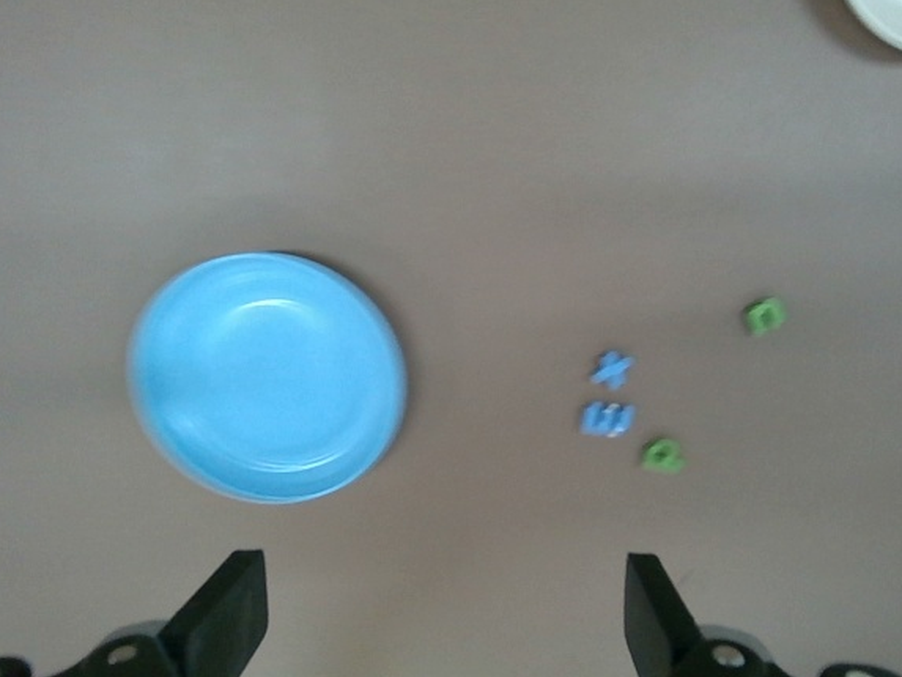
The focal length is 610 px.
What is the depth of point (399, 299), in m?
0.470
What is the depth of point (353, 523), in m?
0.523
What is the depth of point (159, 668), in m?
0.100
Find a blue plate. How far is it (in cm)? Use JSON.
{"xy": [266, 366], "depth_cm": 47.4}
